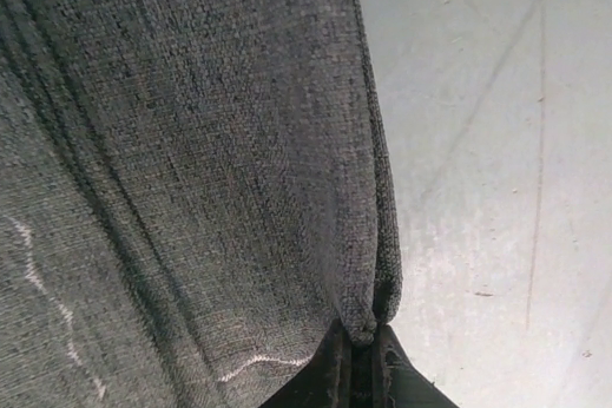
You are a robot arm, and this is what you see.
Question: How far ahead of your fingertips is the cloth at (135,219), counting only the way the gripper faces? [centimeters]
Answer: 2.2 cm

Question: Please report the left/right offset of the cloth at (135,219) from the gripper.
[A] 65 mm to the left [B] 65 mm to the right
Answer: A

